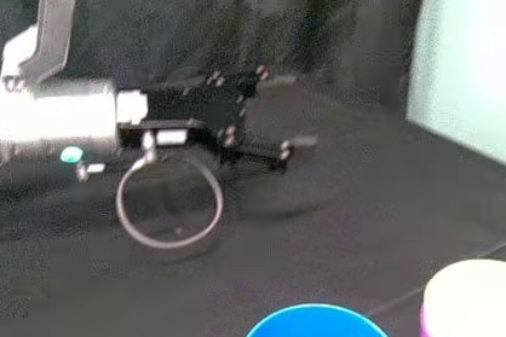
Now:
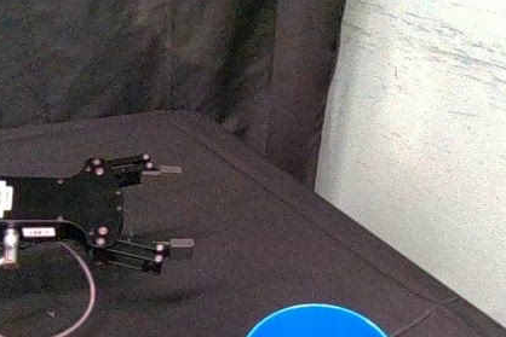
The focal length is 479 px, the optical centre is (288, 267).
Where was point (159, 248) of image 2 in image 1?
[284, 145]
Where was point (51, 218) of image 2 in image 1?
[183, 120]
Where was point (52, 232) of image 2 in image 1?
[183, 137]
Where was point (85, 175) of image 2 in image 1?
[206, 87]
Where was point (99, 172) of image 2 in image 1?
[219, 82]
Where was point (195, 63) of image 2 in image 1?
[279, 15]
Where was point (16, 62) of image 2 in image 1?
[117, 26]
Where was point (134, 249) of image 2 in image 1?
[260, 148]
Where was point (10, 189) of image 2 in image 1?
[144, 97]
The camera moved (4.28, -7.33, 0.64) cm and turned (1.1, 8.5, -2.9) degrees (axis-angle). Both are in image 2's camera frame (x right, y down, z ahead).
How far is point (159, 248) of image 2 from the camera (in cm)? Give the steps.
Match in image 1: (284, 145)
Lens distortion: small
Corrected for the turn = (284, 145) rotated by (-1.1, -8.5, 2.9) degrees = (219, 152)
Shift in y = 152 - 248 = -96 px
Pixels from centre = 152 - 267 = -115 px
Depth = (focal length * move down - pixels from centre * move ahead) / shift = (479 * (-7.33) - (-115) * 0.64) / (-96) = (-3511.07 - (-73.6)) / (-96) = -3437.47 / (-96) = 35.8 cm
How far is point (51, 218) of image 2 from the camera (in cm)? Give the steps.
Match in image 1: (183, 120)
Lens distortion: small
Corrected for the turn = (183, 120) rotated by (-1.1, -8.5, 2.9) degrees = (114, 117)
Shift in y = 117 - 218 = -101 px
Pixels from centre = 117 - 267 = -150 px
Depth = (focal length * move down - pixels from centre * move ahead) / shift = (479 * (-7.33) - (-150) * 0.64) / (-101) = (-3511.07 - (-96)) / (-101) = -3415.07 / (-101) = 33.8 cm
